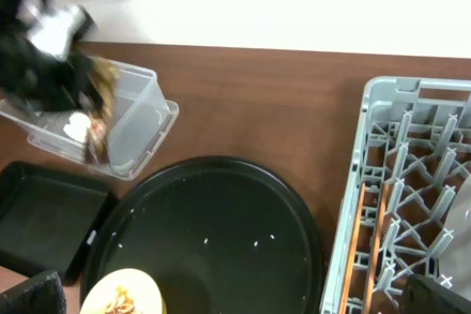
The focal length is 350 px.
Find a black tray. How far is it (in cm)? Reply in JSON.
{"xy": [43, 207], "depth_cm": 65.9}
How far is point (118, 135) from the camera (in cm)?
57.5
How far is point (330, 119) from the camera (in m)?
0.607
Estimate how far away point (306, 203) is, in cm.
53.2
